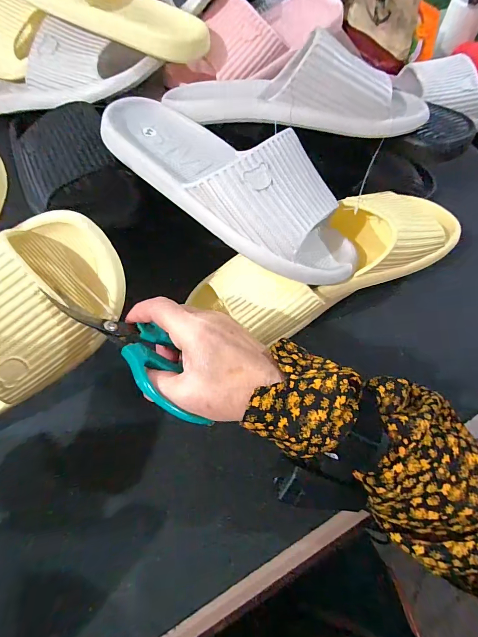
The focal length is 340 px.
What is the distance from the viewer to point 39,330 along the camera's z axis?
0.779ft

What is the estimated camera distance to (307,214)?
29.2 cm

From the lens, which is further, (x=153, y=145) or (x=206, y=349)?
(x=153, y=145)

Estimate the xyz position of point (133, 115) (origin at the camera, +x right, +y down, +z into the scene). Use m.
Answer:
(-0.103, -0.198, 0.331)

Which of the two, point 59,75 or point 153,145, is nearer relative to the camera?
point 153,145

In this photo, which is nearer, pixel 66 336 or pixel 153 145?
pixel 66 336

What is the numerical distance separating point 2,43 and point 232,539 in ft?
2.148

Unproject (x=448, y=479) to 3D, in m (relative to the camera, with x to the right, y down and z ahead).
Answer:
(0.147, 0.113, 0.239)

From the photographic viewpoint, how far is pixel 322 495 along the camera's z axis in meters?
0.284

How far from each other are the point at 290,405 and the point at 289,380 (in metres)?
0.016

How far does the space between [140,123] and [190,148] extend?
0.053m

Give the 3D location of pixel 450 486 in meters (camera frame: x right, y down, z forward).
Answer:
(0.148, 0.118, 0.239)

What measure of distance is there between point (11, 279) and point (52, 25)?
35.5 centimetres

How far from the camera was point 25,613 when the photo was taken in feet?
0.833

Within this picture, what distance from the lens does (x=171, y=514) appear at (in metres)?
0.288

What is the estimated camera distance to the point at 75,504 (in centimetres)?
29.4

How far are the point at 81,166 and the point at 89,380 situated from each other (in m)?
0.217

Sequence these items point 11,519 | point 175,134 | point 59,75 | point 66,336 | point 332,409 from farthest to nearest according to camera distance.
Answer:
point 59,75 > point 175,134 > point 11,519 > point 66,336 > point 332,409

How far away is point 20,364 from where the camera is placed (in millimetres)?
237

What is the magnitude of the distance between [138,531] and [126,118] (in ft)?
1.224

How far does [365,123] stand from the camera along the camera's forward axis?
334mm

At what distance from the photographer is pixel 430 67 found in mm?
521

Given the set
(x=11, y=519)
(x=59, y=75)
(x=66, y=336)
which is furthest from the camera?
(x=59, y=75)
